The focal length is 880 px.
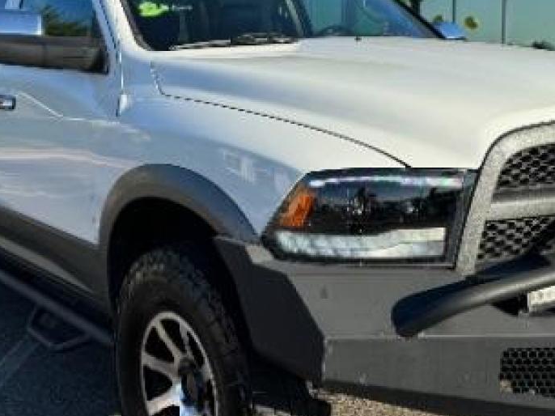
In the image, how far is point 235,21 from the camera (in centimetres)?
351

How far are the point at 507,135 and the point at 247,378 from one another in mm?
970

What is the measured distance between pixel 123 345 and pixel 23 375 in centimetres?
136

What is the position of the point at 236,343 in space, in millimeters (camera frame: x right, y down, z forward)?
(-113, 376, 2509)

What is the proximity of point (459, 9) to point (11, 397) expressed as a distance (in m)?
12.6

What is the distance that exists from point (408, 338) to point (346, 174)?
1.46ft

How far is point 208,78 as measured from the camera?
9.31 feet

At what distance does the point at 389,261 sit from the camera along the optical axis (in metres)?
2.33

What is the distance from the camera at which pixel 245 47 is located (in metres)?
3.27

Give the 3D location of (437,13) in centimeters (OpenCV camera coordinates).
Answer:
(277, -337, 1506)

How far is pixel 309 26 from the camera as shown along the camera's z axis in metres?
3.74

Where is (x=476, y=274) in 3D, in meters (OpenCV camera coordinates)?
(0.53, 0.18, 2.35)

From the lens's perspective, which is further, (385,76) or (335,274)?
(385,76)

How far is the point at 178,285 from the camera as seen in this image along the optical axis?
8.66 ft

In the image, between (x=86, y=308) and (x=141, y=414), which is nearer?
(x=141, y=414)

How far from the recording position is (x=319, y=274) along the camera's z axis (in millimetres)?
2271

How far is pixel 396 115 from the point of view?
7.89ft

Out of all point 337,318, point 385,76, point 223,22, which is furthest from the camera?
point 223,22

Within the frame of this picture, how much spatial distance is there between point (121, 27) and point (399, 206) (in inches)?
56.3

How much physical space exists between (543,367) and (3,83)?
2.66 metres

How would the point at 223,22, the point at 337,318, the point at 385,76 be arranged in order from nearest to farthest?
1. the point at 337,318
2. the point at 385,76
3. the point at 223,22

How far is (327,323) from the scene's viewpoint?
2.22 metres

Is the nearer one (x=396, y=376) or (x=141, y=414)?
(x=396, y=376)
